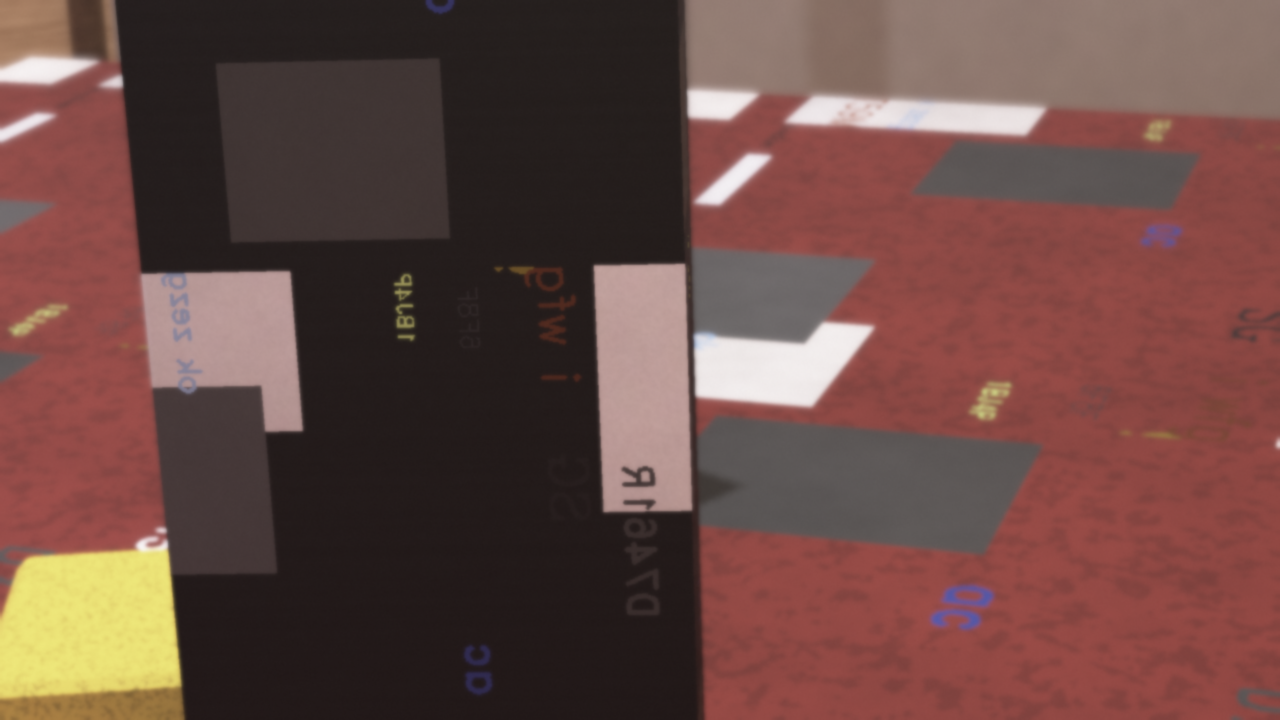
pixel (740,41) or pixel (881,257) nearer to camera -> pixel (881,257)
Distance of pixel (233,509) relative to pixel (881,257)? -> ~0.451 m
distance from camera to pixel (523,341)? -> ~0.422 m
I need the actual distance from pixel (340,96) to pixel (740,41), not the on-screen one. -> ~3.780 m
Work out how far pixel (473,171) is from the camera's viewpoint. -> ~0.413 m
